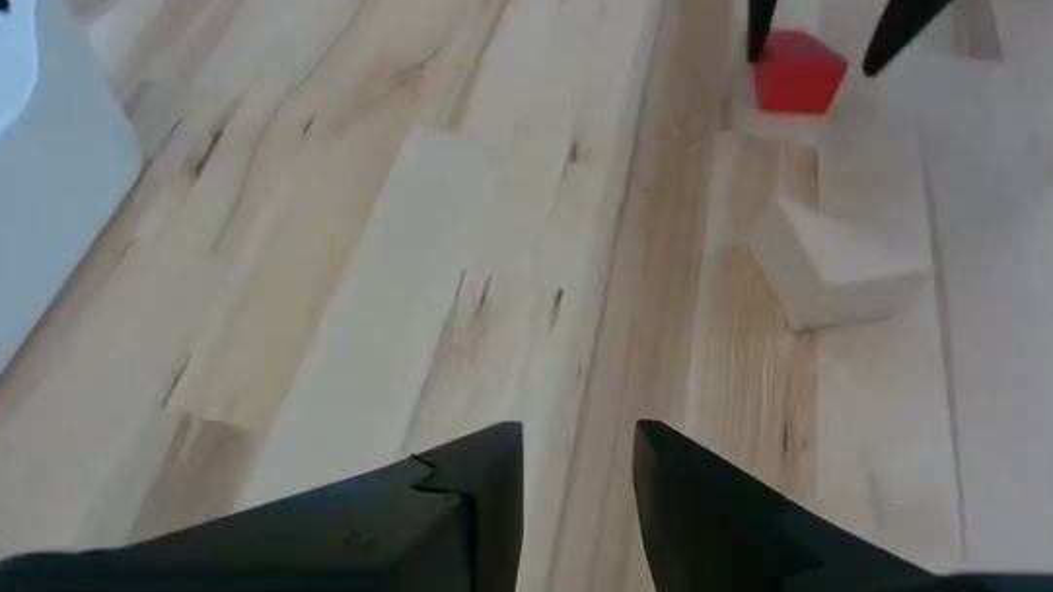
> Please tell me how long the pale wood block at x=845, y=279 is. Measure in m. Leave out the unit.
0.057
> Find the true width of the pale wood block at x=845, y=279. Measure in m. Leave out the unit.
0.037
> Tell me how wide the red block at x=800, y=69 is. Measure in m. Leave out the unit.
0.037
